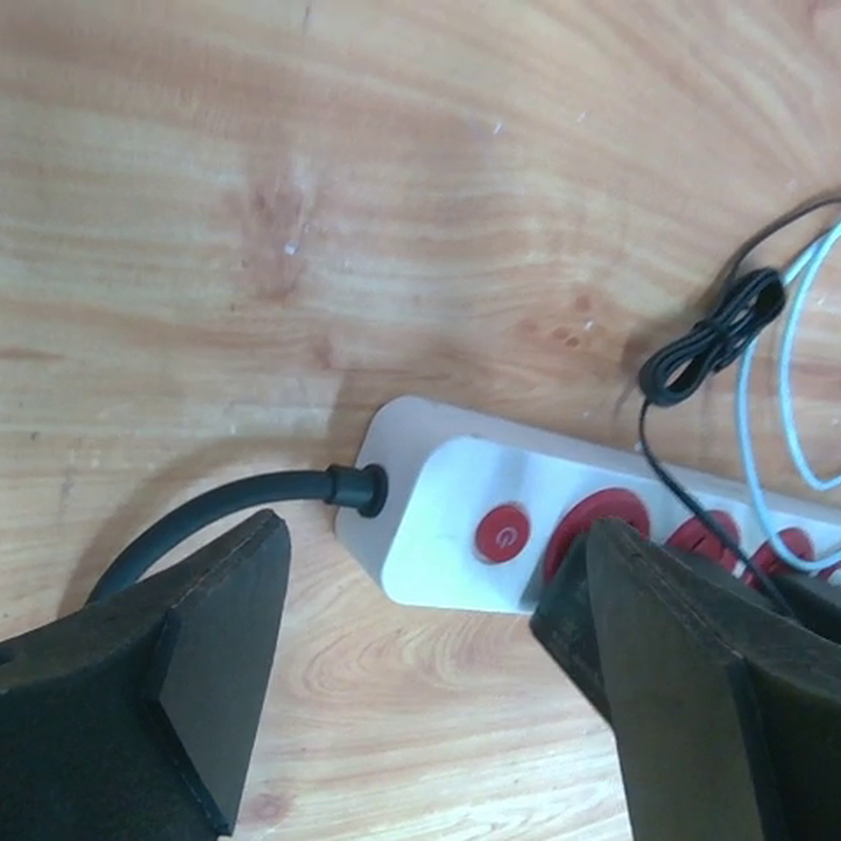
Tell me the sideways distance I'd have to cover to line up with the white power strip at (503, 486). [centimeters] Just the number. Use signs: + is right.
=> +1.5
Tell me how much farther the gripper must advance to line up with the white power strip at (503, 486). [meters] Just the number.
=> 0.028
